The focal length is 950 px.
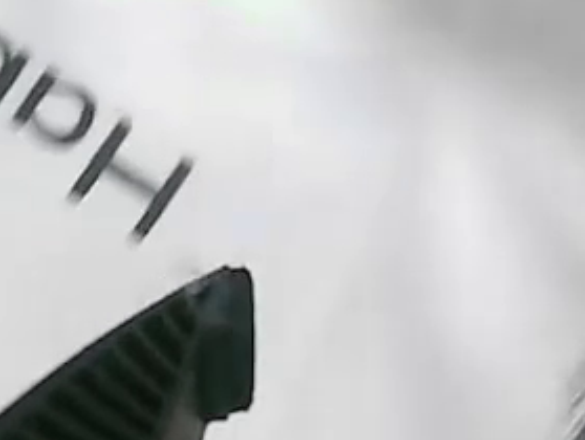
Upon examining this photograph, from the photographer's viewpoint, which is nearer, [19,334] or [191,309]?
[191,309]

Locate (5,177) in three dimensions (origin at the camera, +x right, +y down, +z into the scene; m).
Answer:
(-0.064, -0.010, 0.213)

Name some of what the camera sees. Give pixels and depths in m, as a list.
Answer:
- folded white shirt [321, 38]: 0.194 m

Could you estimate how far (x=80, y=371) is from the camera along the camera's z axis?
0.357 feet

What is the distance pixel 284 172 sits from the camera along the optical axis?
0.203 meters

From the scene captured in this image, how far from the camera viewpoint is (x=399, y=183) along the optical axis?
199mm

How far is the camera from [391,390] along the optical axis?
21.1 cm

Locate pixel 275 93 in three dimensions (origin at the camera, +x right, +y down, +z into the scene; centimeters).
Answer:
(-0.4, -2.7, 19.9)

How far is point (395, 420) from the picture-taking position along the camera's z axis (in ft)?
0.696

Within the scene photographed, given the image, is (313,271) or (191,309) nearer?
(191,309)

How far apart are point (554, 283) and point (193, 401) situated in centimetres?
10.8

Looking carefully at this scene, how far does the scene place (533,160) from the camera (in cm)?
19.4

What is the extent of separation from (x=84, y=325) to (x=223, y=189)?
1.78 inches

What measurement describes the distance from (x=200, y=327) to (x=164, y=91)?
9.4 centimetres

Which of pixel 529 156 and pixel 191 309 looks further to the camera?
pixel 529 156

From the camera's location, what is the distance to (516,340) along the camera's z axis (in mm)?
204

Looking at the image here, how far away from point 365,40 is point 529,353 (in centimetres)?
7.4

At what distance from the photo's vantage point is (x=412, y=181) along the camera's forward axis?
0.199m
